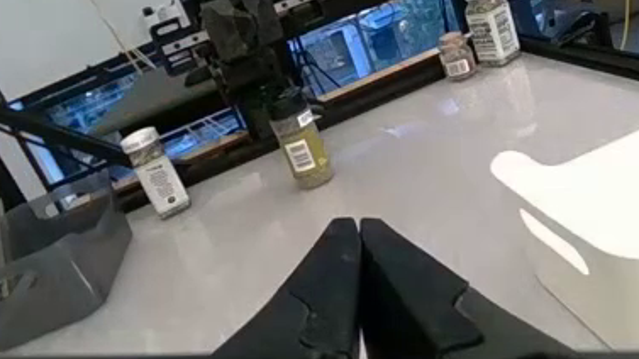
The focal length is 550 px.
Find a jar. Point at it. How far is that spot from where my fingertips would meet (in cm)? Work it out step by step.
Where the fingertips would meet: at (361, 241), depth ≈ 10.9 cm
Jar: at (158, 178), depth ≈ 67.0 cm
Ahead = object depth − fingertip depth = 67.0 − 10.9 = 56.1 cm
Right of the fingertips ≈ -19.3 cm
Down from the fingertips ≈ 1.9 cm
Distance = √(ahead² + right² + down²) = √(56.1² + (-19.3)² + 1.9²) = 59.4 cm
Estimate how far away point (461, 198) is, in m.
0.474
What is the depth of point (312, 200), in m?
0.582
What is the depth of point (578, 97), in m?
0.568
